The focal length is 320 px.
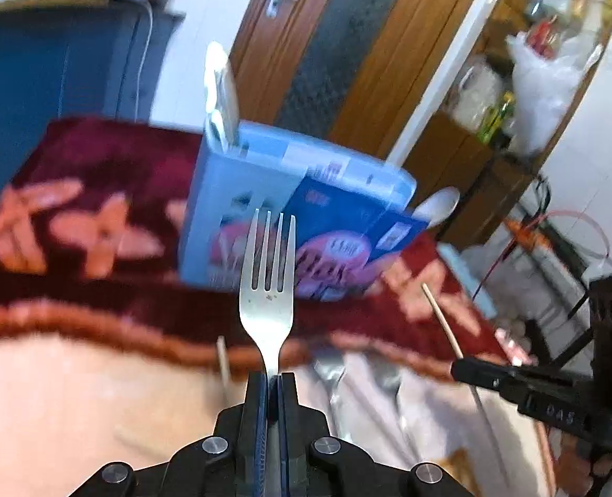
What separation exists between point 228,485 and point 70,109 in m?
0.975

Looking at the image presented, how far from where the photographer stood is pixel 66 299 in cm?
17.1

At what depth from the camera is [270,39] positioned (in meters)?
1.186

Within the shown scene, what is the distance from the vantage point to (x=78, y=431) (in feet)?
0.385

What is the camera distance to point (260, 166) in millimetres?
185

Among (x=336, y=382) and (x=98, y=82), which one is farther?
(x=98, y=82)

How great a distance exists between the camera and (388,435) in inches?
7.77

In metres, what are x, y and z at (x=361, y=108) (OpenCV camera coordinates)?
(0.268, -0.655, 1.404)

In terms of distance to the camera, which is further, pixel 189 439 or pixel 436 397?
pixel 436 397

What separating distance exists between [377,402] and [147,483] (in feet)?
0.637

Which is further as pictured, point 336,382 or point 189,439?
point 336,382

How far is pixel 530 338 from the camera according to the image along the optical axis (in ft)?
1.790

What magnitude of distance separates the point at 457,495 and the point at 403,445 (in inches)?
6.74

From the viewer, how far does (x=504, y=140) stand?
2.983 feet

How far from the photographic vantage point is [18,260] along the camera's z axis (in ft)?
0.621

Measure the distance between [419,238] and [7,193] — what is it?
53.3 cm

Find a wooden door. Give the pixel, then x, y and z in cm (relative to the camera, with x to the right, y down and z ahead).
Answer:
[334,32], at (14.6, -94.4, 118.1)

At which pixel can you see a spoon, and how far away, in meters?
[436, 203], 0.289 meters

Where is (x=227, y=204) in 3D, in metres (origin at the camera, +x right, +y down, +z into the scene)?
(-0.049, -0.028, 0.200)

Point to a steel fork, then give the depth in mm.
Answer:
(268, 279), 135 mm
